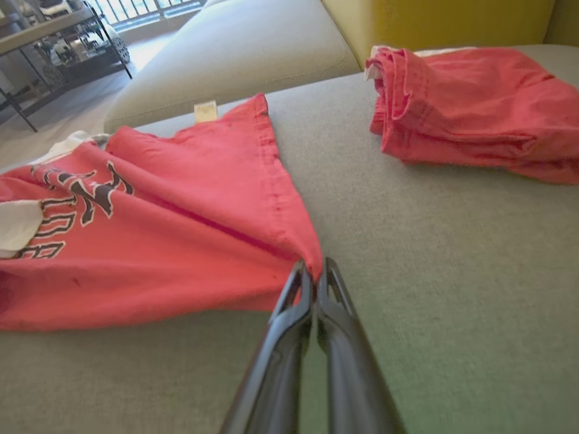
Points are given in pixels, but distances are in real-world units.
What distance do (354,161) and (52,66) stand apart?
10.133 ft

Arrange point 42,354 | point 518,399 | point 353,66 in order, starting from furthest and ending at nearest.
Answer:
1. point 353,66
2. point 42,354
3. point 518,399

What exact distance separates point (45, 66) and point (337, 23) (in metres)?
2.644

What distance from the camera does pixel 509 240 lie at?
17.0cm

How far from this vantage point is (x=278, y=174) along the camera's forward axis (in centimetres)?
23.3

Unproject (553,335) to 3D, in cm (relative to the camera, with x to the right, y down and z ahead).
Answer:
(12.8, 5.8, 13.5)

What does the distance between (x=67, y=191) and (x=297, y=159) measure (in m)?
0.206

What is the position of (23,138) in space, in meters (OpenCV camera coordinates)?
(-1.590, -0.467, 1.849)

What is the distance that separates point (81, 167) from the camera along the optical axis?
317 millimetres

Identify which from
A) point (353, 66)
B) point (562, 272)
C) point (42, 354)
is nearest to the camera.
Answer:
point (562, 272)

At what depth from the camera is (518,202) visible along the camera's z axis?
0.613ft

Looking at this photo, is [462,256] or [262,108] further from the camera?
[262,108]

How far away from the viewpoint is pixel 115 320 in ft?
0.607

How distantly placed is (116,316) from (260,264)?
92mm

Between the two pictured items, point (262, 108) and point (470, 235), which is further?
point (262, 108)

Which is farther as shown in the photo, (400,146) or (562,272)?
(400,146)

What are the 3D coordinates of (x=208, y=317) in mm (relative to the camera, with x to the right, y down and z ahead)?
(-47, 60, 183)

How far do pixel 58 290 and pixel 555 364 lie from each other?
0.289 m

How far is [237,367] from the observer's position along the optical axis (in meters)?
0.165

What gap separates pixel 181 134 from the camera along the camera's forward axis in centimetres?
31.4

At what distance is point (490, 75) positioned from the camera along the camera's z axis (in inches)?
9.67

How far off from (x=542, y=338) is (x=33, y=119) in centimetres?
279.4

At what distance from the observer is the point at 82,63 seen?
242.5cm
